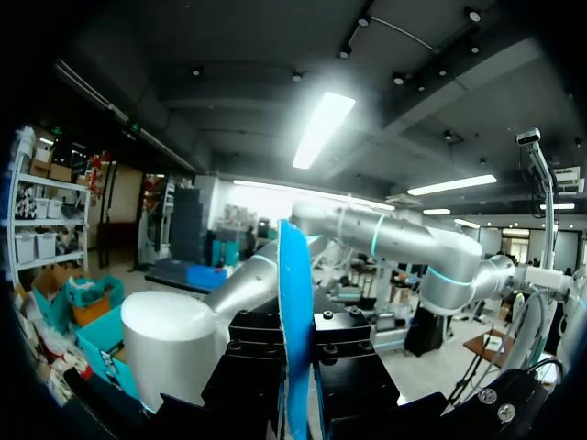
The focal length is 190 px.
**Could you figure out which of the point at 316,89 and the point at 160,181 is farther away?**
the point at 160,181

**How far is the point at 141,199 from where the picture was taken?**
approx. 3.47 m

**Which one's nearer, the point at 238,104 or the point at 182,117?**
the point at 238,104

